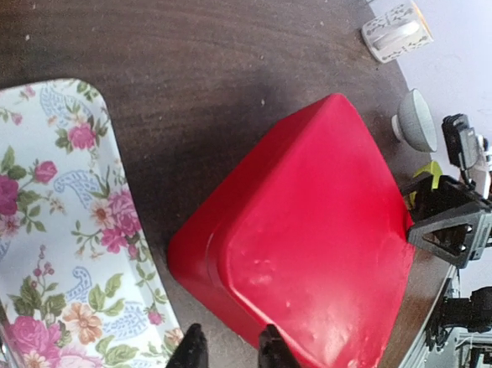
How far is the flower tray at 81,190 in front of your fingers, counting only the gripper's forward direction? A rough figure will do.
7 cm
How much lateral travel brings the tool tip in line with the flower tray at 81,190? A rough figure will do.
9 cm to the left
